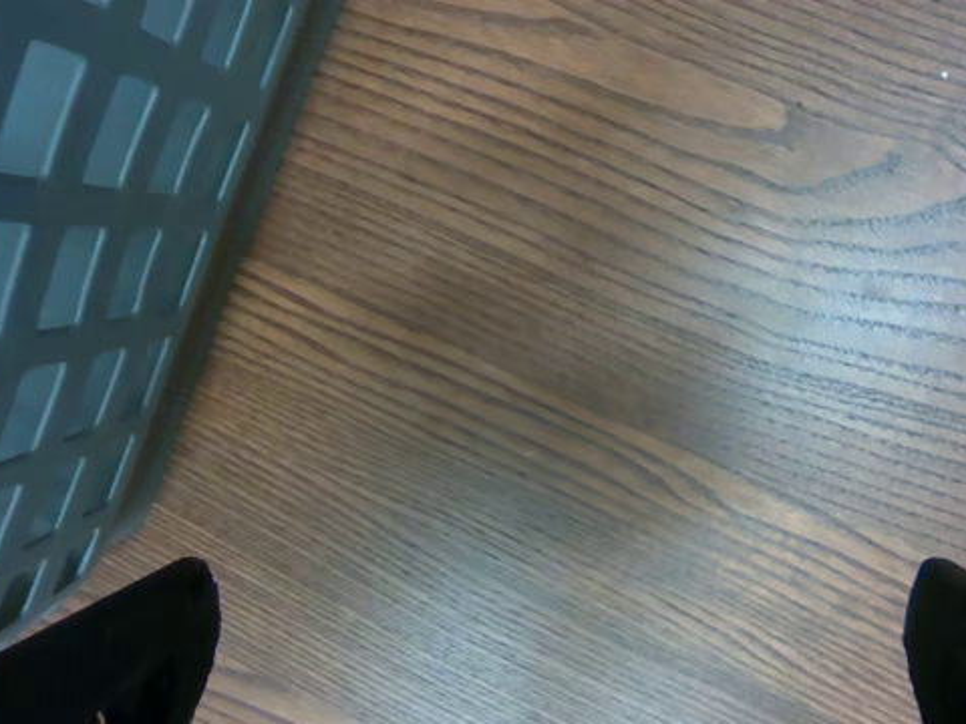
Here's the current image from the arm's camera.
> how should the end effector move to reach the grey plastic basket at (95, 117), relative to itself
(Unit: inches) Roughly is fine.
left 4; up 2; forward 3
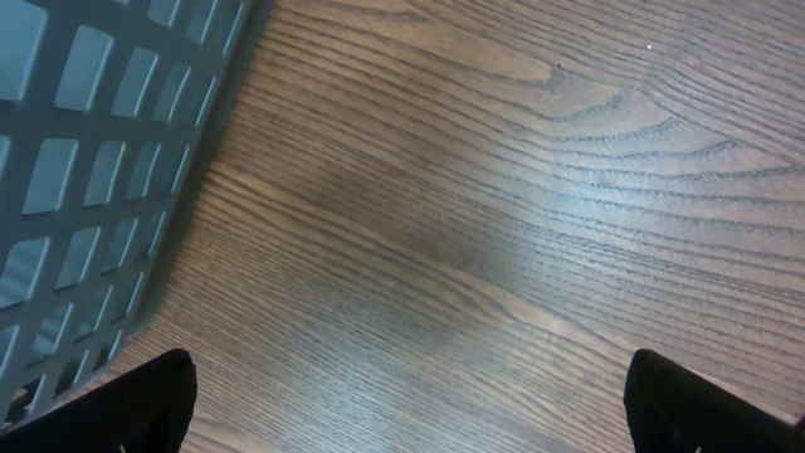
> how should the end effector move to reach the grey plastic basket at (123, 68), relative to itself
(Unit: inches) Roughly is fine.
left 4; up 2; forward 3
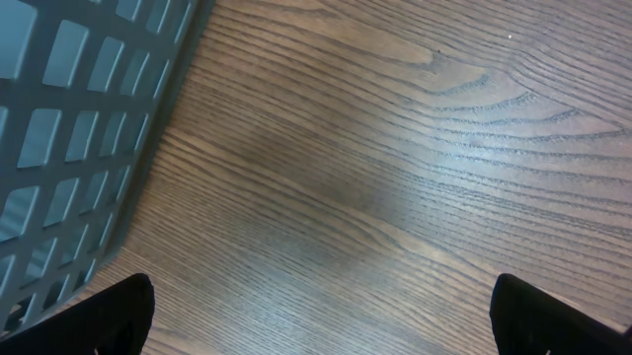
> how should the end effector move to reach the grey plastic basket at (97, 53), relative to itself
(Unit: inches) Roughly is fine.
left 4; up 2; forward 3
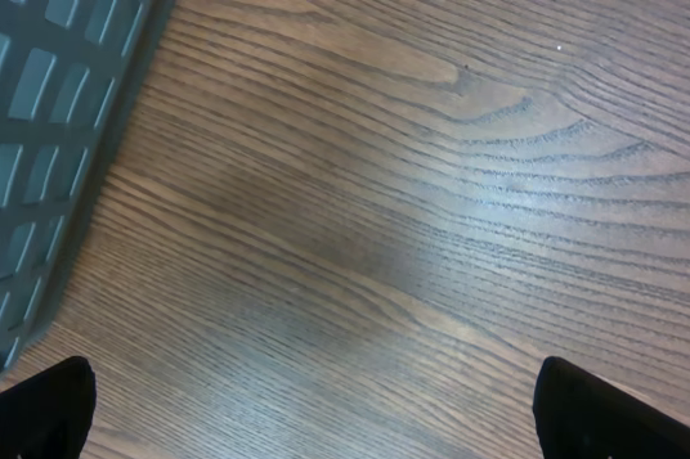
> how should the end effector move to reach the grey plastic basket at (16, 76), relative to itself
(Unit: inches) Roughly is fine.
left 4; up 2; forward 3
